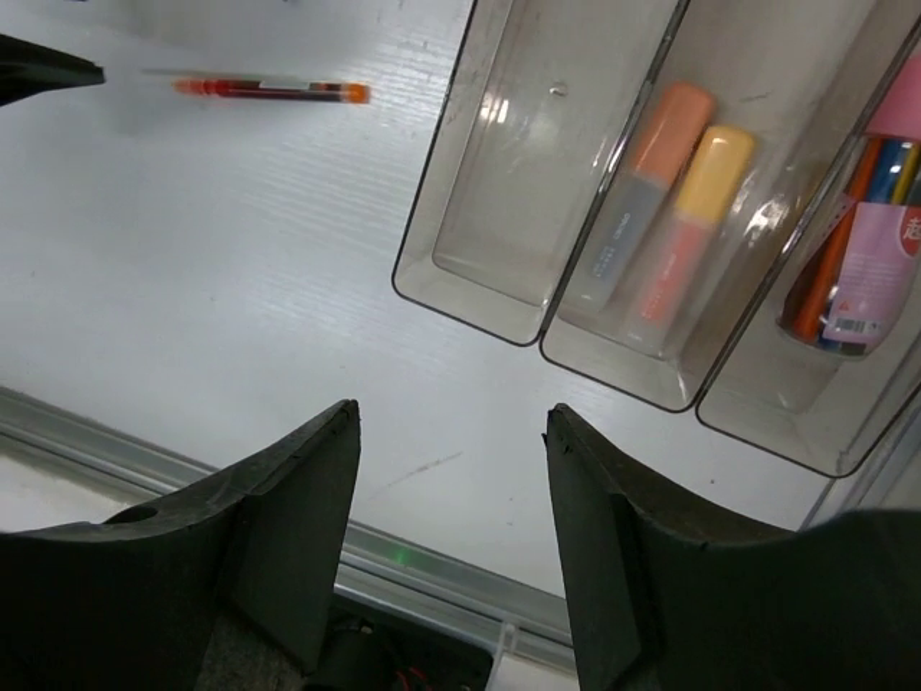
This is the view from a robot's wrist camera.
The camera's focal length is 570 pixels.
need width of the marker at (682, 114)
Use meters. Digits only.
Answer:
0.026
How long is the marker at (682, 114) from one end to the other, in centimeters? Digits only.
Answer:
12.3
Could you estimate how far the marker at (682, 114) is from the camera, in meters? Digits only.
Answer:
0.260
